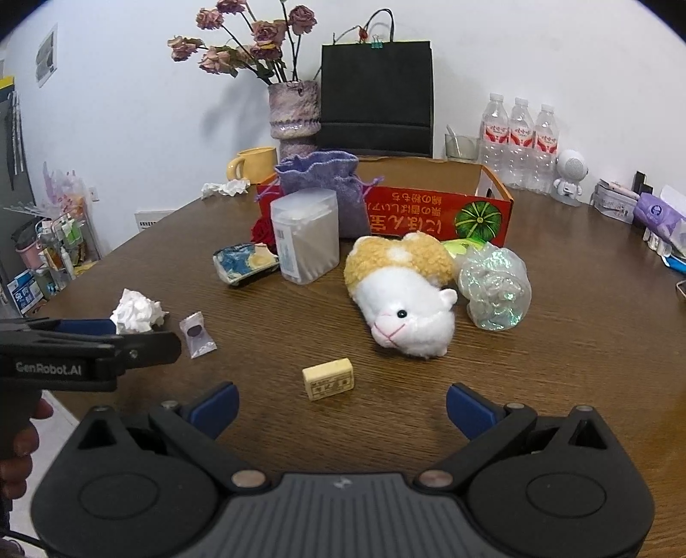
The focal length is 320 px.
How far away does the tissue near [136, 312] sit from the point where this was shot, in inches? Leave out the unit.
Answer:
9.4
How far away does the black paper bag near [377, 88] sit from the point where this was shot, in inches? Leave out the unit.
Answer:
22.1
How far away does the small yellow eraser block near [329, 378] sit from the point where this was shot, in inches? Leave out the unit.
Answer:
7.8
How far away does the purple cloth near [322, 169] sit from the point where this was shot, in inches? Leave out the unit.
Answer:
11.1
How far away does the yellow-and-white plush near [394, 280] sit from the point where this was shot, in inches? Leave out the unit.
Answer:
9.0
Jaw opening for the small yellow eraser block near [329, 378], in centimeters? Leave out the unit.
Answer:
3.2
